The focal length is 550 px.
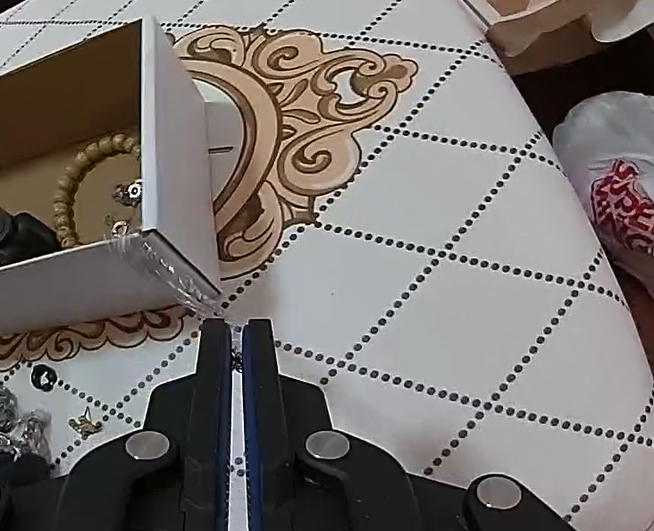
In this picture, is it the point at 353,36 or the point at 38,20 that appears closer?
the point at 353,36

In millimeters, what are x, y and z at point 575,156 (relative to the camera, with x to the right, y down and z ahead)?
(305, -120, 611)

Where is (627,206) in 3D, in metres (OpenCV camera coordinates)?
(0.308, -0.049, 0.498)

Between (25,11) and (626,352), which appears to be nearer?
(626,352)

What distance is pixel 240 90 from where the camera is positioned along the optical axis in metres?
0.293

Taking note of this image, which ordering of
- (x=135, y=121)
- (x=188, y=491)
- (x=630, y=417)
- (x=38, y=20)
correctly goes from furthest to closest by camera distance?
(x=38, y=20) → (x=135, y=121) → (x=630, y=417) → (x=188, y=491)

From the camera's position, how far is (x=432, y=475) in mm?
203

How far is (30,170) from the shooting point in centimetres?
29.9

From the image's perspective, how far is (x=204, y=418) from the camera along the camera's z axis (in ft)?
0.295

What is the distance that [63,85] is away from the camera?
10.06 inches

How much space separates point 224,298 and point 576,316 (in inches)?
6.11

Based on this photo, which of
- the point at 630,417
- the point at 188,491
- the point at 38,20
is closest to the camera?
the point at 188,491

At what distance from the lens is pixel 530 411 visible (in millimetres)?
205

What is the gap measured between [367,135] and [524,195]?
0.270 feet

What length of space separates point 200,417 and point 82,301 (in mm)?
165

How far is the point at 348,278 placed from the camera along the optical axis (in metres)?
0.241

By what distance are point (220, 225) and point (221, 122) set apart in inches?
2.46

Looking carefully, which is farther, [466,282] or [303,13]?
[303,13]

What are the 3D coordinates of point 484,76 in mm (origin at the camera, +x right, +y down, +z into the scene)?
(84, -94, 265)

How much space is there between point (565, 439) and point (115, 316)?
209mm

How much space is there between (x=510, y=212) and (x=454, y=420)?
0.093 meters

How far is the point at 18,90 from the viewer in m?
0.251

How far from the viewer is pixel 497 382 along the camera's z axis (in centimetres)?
21.2
